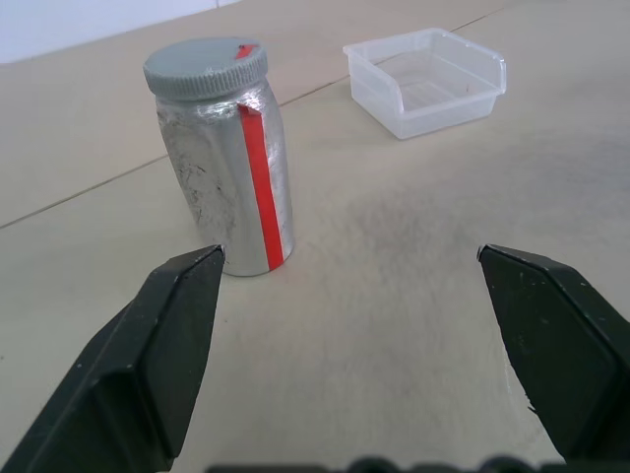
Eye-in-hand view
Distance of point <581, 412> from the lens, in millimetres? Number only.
65
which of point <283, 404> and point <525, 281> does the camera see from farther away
point <283, 404>
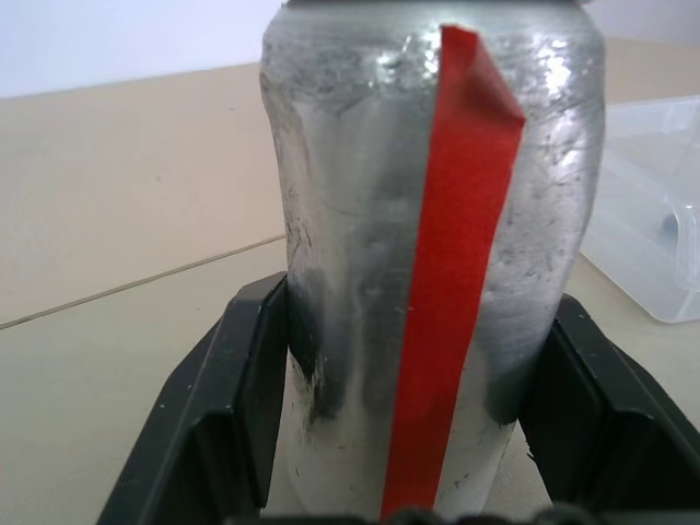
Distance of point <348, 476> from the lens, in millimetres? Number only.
81
